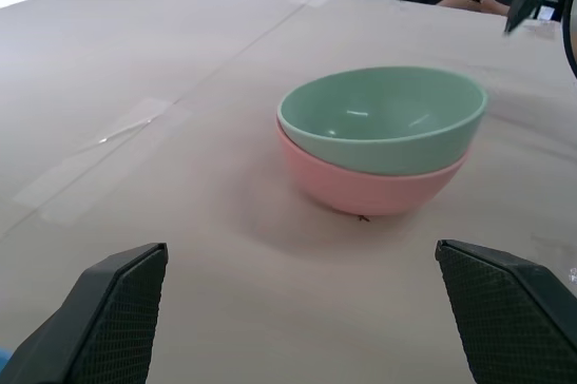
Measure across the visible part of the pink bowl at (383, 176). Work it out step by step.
True size ~ 10.0 cm
Opposite edges: (286, 161), (443, 186)
Size in pixels = sqrt((443 - 286)**2 + (186 - 161)**2) = 159 px
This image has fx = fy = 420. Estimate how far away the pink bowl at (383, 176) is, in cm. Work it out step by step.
Distance = focal length * true size / size in pixels = 420 * 10.0 / 159 = 26.4 cm
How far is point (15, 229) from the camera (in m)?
0.285
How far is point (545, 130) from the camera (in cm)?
39.0
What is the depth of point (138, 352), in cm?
8.1
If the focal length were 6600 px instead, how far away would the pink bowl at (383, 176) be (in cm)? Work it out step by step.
Distance = focal length * true size / size in pixels = 6600 * 10.0 / 159 = 415.1 cm
